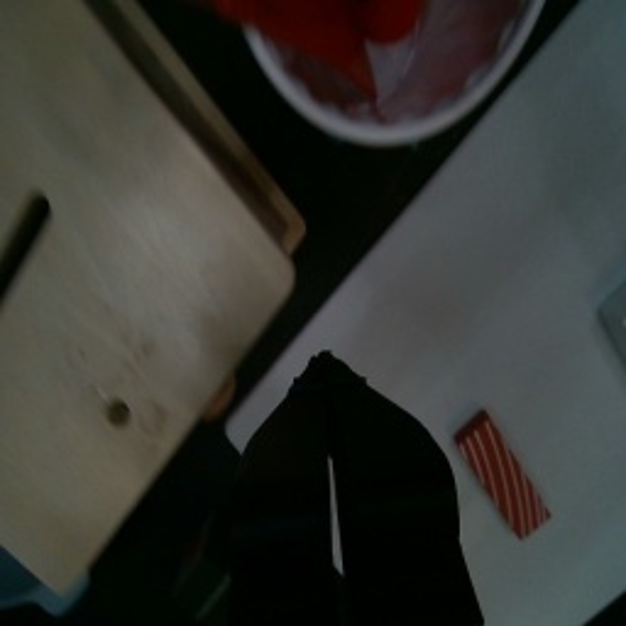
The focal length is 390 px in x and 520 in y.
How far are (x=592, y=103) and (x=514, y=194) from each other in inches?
1.91

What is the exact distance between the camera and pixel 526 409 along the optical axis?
9.37 inches

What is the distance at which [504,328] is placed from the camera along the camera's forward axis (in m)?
0.23

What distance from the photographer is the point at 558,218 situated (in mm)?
210

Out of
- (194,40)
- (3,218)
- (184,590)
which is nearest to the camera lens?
(3,218)

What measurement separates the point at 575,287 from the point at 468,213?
0.07 metres

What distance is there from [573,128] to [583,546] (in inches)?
8.13

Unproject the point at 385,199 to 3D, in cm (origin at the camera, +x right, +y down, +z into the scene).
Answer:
(3.9, -4.9, 21.4)

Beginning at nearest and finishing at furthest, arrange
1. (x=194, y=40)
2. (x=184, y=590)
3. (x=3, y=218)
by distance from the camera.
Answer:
(x=3, y=218)
(x=194, y=40)
(x=184, y=590)

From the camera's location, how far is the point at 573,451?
0.24m

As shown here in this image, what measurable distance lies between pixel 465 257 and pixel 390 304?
47mm

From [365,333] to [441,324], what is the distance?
45mm

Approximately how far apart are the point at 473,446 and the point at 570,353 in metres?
0.07

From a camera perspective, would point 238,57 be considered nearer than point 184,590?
Yes

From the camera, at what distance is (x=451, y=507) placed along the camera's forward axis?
71mm

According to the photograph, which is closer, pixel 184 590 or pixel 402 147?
pixel 402 147

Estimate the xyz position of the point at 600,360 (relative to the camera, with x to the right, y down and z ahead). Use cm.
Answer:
(17.2, 2.0, 22.8)

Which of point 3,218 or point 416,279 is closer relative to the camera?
point 3,218

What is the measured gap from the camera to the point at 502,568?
267 millimetres

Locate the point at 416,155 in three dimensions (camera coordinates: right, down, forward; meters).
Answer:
(0.056, -0.065, 0.207)

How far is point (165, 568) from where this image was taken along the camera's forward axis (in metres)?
0.29

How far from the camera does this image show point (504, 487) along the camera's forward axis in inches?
9.78

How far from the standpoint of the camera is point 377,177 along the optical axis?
21.1 cm
